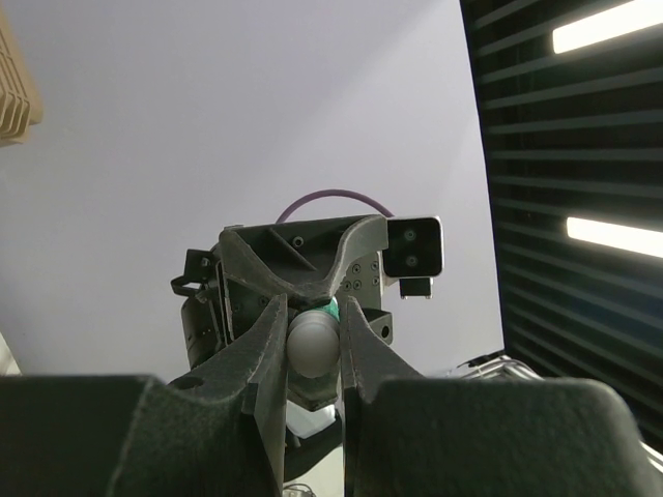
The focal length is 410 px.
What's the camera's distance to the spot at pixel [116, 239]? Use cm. Roughly 70.9 cm.
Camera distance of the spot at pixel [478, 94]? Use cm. Roughly 252.2 cm.
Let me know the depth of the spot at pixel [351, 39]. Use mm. Roughly 733 mm.
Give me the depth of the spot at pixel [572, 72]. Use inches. Roughly 76.4 in.
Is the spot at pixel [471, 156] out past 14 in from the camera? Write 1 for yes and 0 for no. 1
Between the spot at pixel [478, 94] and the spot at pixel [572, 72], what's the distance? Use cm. Roughly 64.6 cm.
